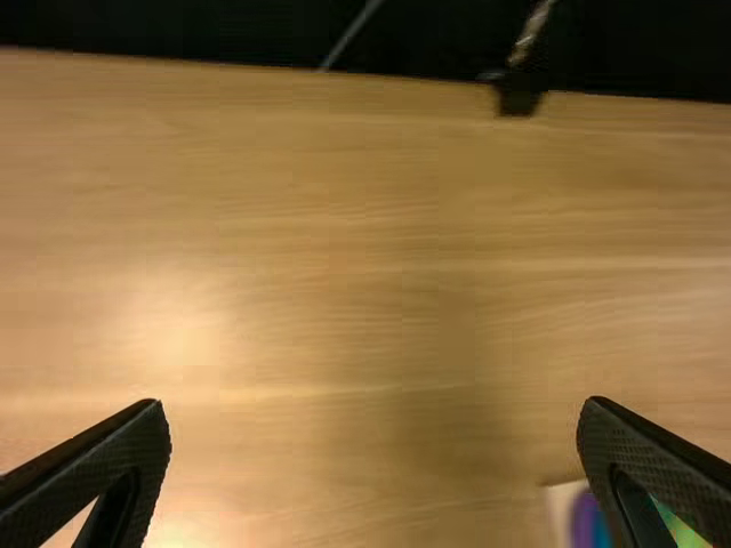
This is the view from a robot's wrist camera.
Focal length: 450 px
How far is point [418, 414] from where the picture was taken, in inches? 14.4
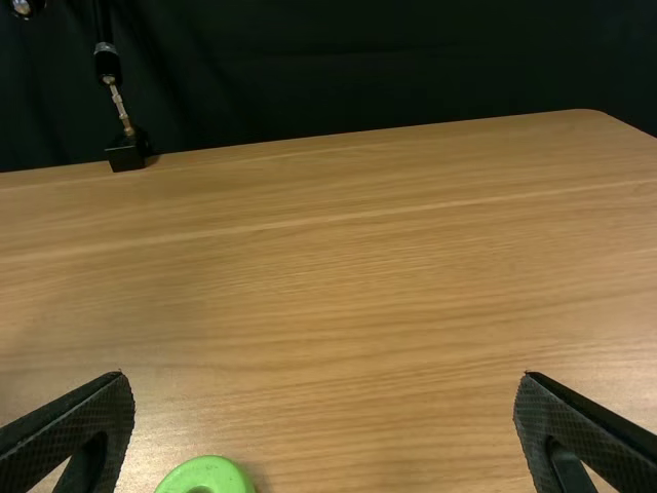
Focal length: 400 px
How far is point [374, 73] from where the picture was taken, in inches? 25.5
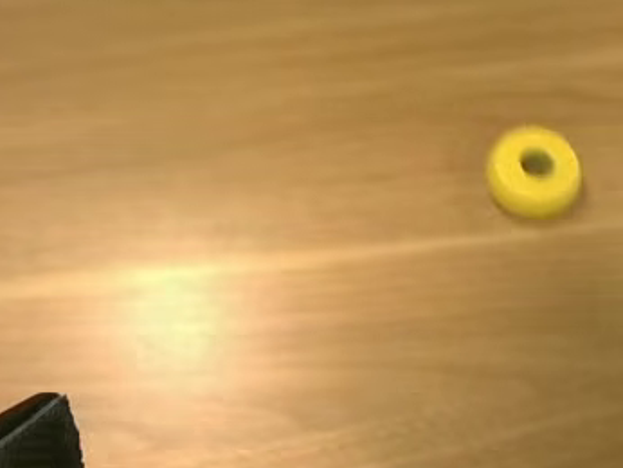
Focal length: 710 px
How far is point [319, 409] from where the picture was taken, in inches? 12.3
